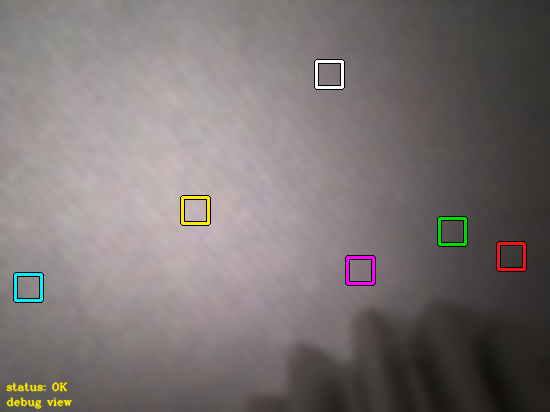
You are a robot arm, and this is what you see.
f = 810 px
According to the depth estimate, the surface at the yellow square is 8.9 centimeters from the camera.
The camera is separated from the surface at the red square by 9.1 centimeters.
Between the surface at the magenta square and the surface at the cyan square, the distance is 3.7 centimeters.
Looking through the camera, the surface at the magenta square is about 9.1 centimeters away.
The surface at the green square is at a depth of 9.0 centimeters.
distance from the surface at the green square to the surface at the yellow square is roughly 2.9 centimeters
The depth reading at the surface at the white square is 8.5 centimeters.
